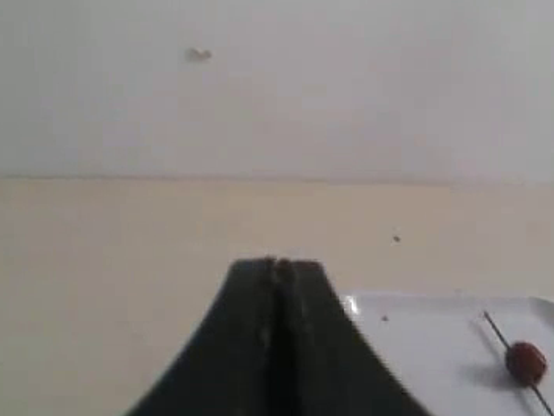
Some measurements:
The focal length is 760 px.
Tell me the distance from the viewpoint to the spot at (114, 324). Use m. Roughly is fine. 0.52 metres
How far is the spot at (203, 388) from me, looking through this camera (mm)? 83 millimetres
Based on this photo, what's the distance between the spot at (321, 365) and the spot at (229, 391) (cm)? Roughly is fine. 1 centimetre
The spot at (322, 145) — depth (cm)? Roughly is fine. 75 centimetres
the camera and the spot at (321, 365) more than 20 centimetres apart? no
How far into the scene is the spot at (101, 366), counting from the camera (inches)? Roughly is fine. 19 inches
